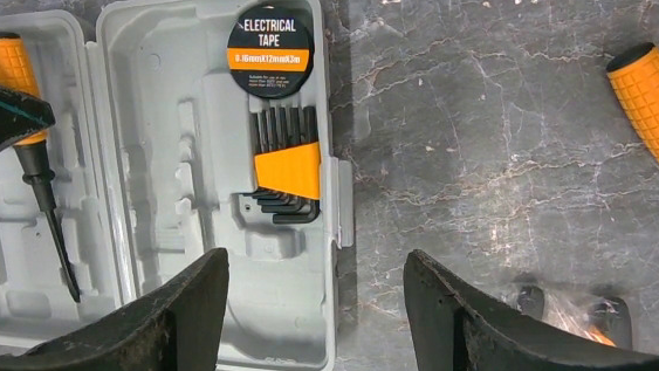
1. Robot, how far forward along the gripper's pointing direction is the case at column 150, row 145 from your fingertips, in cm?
11.7 cm.
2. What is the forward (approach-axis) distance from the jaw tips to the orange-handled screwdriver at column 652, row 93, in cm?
7.1 cm.
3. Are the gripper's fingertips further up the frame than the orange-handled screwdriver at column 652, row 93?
No.
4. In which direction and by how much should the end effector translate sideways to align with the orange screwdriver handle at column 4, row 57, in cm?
Left by 15.5 cm.
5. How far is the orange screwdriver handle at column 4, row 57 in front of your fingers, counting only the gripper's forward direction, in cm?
12.2 cm.
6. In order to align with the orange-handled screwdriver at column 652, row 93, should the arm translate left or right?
Right.
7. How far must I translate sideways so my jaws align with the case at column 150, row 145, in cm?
Left by 9.6 cm.
